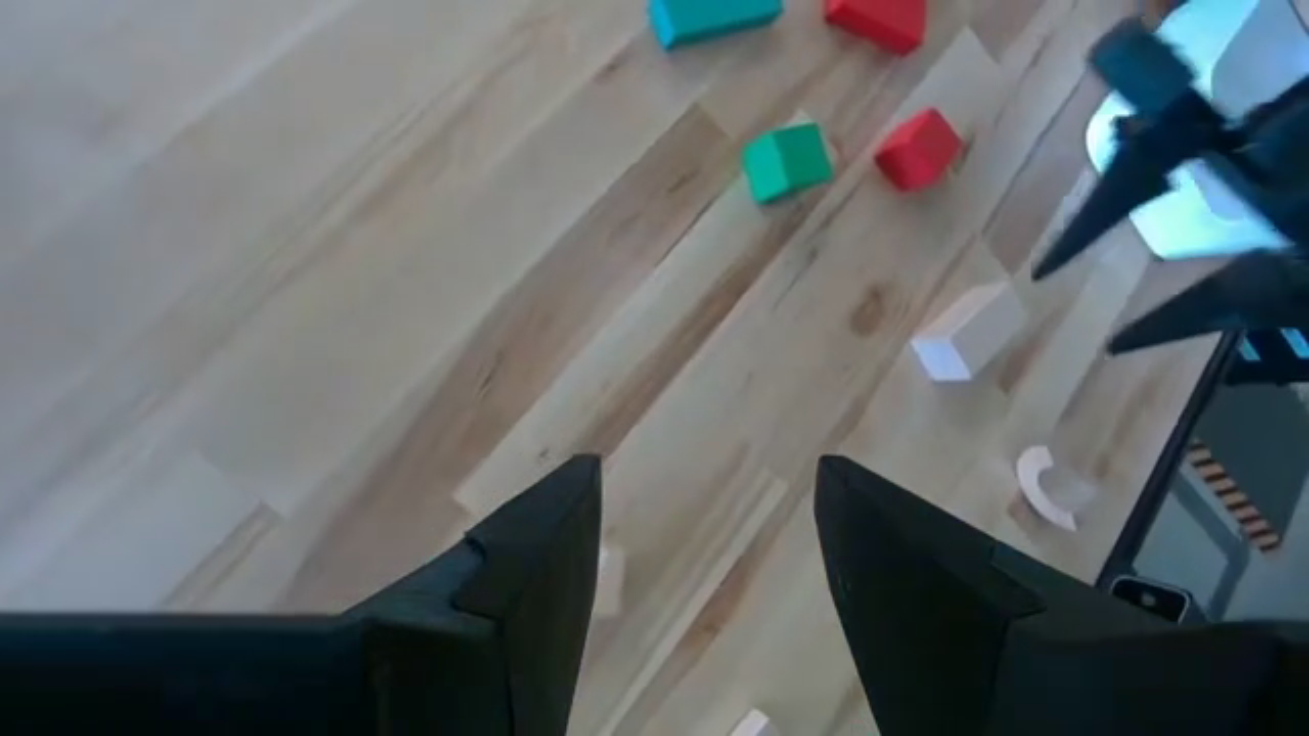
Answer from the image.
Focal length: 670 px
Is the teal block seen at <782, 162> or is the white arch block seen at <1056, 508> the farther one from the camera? white arch block
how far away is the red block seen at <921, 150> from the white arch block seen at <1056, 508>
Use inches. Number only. 9.2
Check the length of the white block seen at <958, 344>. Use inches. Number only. 2.8
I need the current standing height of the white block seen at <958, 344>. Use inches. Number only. 1.1
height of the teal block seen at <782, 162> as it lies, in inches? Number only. 1.2
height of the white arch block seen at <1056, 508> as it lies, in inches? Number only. 1.0
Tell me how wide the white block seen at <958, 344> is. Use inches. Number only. 1.5
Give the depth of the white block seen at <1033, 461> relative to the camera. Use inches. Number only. 16.1
